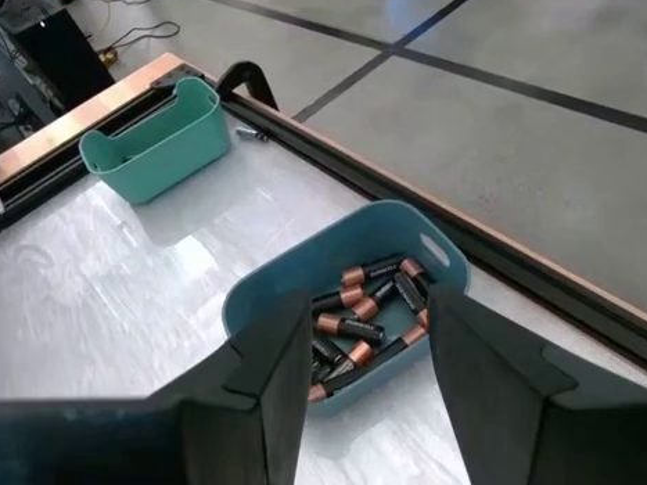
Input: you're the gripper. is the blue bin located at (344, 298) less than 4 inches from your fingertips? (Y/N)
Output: N
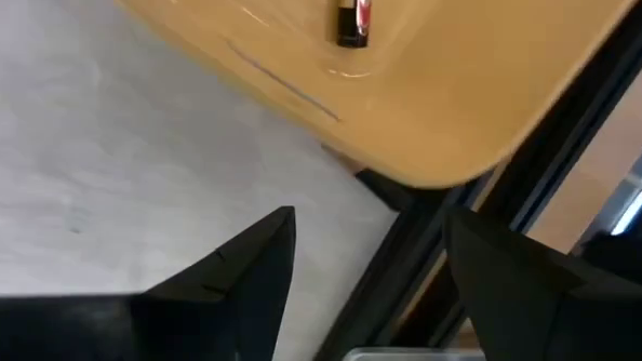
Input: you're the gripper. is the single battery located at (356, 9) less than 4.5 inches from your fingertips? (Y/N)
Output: Y
